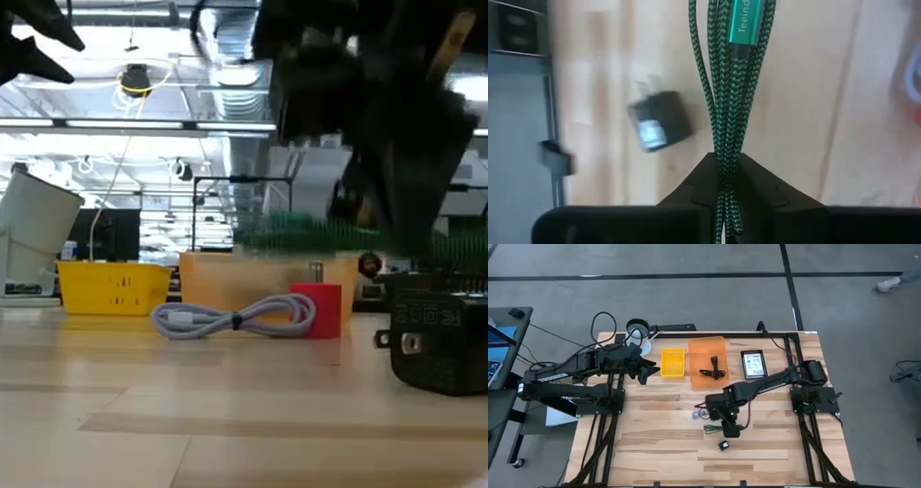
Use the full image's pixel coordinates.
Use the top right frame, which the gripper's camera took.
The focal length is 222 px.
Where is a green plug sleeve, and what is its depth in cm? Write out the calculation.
Pixel: (746, 27)
Edges: (730, 19), (761, 23)
Size in pixels = √((761 − 730)² + (23 − 19)²) = 31 px
Physical size ≈ 1.1 cm
Depth = focal length × physical size ÷ size in pixels = 222 × 1.1 ÷ 31 = 7.9 cm
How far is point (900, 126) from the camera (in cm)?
12.2
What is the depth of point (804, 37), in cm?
13.5
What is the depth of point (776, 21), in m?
0.14
